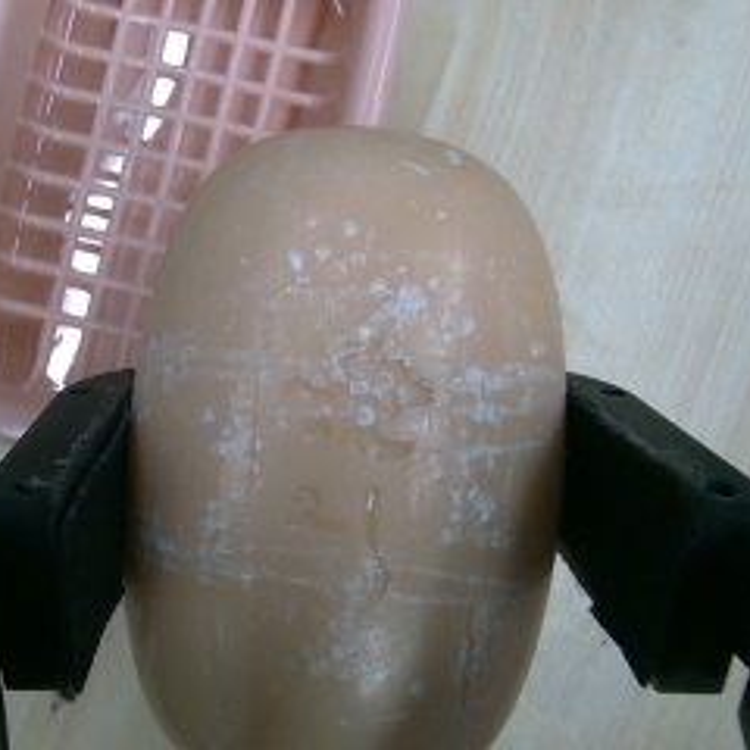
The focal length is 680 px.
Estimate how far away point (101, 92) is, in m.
0.154
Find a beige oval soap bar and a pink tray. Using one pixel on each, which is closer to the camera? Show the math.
Beige oval soap bar: at (348, 448), depth ≈ 7.3 cm
Pink tray: at (114, 92), depth ≈ 15.4 cm
Depths: 7.3 < 15.4
Answer: beige oval soap bar
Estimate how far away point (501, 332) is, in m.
0.076
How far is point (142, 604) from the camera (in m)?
0.081
